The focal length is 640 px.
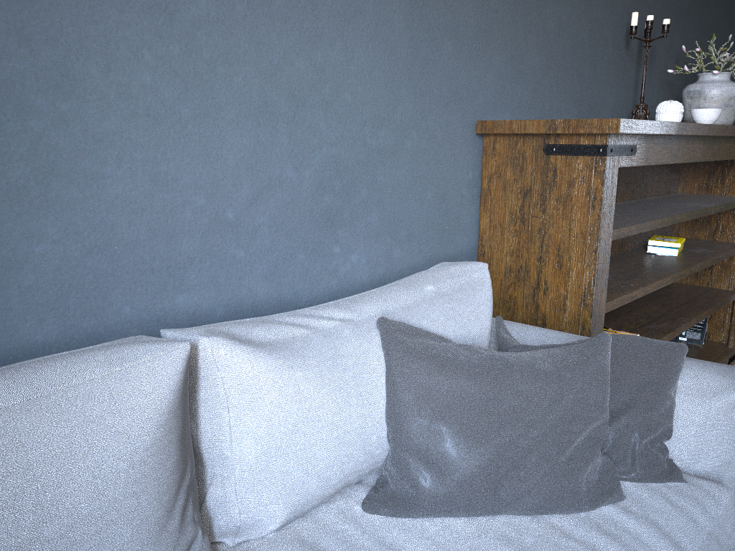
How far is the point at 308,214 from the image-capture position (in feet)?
5.11

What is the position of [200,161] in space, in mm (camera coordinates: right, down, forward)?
(-346, -257, 1319)

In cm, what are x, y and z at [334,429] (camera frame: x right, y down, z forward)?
(-6, 26, 115)

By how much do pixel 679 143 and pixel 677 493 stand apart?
51.4 inches

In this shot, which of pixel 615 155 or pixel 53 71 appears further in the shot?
pixel 615 155

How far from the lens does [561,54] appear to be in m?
2.32

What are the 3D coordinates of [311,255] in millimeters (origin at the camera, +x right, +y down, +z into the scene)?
(-140, -75, 1586)

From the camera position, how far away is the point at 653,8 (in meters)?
2.85

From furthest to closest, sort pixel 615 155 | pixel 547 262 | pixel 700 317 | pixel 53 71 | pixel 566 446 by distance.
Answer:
pixel 700 317, pixel 547 262, pixel 615 155, pixel 566 446, pixel 53 71

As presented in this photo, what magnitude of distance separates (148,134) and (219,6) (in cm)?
31

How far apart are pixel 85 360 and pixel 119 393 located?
8 cm

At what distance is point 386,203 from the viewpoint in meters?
1.76

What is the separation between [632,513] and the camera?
4.03ft

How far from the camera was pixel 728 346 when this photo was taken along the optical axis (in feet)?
10.6

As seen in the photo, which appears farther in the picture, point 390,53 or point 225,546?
point 390,53

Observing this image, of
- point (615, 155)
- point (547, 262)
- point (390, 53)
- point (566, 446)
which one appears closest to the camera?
point (566, 446)

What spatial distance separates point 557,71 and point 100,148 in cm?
174

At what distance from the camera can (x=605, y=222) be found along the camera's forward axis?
5.95 ft

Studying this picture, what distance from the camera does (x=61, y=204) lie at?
1.13m

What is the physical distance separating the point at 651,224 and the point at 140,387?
183 centimetres

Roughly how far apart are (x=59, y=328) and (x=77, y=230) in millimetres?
183

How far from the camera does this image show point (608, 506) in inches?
48.9

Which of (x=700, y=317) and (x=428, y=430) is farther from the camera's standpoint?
(x=700, y=317)
